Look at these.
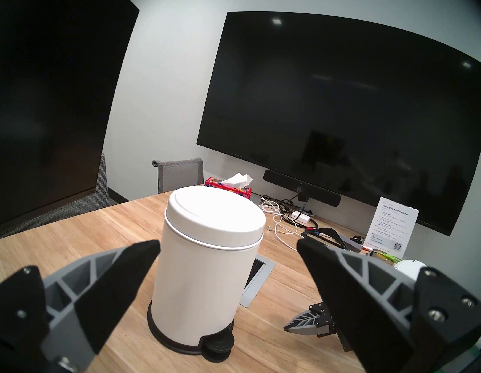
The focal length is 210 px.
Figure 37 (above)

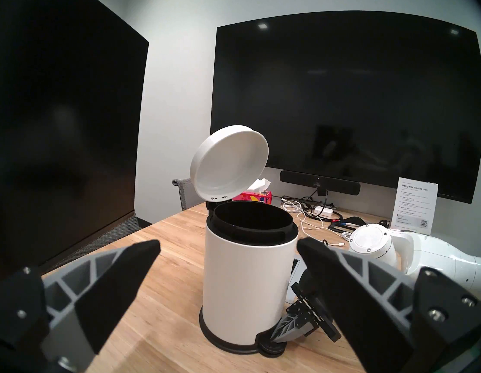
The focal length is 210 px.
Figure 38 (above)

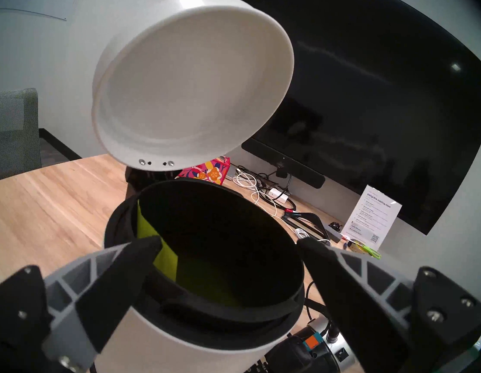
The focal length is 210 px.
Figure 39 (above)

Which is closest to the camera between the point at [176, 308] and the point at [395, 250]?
point at [176, 308]
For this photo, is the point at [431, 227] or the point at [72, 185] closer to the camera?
point at [72, 185]
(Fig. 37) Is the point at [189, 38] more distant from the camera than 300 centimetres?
No
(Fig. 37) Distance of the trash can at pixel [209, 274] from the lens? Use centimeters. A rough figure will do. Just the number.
30
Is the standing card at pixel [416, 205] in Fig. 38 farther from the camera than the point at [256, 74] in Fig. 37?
No
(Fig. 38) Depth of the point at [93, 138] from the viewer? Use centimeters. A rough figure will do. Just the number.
28
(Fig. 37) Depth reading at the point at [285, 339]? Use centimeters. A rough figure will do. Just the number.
43
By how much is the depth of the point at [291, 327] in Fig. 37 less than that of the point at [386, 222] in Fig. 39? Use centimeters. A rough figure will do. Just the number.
61
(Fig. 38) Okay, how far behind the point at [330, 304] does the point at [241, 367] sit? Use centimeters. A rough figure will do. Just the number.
25
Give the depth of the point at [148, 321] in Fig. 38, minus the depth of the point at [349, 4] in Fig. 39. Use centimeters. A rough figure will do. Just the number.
-42
